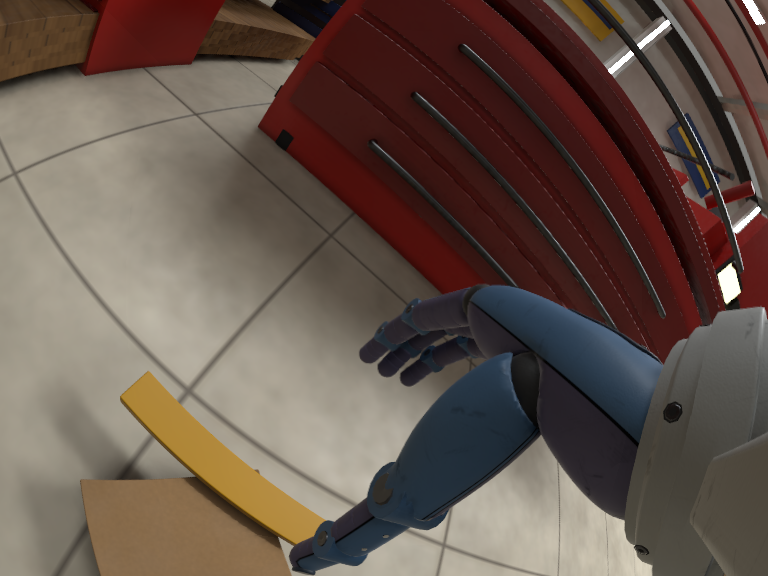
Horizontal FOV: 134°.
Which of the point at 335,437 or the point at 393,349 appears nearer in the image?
the point at 393,349

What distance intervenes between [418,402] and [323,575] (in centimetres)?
46.8

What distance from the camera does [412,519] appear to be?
0.279 ft

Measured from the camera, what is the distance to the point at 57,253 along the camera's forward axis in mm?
365

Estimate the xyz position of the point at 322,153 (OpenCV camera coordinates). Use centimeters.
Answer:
(-20.1, -44.0, 100.2)

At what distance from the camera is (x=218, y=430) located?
43.6cm

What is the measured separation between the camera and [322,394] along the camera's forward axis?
0.610 meters

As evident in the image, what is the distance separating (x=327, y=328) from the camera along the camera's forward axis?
0.720 meters

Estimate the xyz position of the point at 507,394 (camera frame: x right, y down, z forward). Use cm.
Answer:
(3.2, 2.7, 7.7)

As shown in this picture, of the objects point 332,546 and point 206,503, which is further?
point 206,503

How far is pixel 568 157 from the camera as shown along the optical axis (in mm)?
737

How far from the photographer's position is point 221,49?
3.442ft

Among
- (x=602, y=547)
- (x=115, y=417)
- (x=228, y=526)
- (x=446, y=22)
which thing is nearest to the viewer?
(x=228, y=526)

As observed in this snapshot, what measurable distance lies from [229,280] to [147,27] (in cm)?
93.2

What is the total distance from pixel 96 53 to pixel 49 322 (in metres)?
0.851

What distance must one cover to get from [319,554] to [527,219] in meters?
0.997

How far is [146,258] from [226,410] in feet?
1.041

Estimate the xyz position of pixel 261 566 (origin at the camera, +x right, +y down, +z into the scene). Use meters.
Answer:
(-0.140, 0.318, 0.261)

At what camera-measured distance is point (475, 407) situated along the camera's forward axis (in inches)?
3.14

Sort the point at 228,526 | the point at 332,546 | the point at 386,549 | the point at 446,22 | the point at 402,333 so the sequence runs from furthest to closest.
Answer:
the point at 446,22, the point at 386,549, the point at 228,526, the point at 402,333, the point at 332,546

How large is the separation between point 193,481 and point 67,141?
0.778 m

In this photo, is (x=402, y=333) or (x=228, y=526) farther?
(x=228, y=526)

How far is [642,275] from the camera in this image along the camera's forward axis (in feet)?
2.718
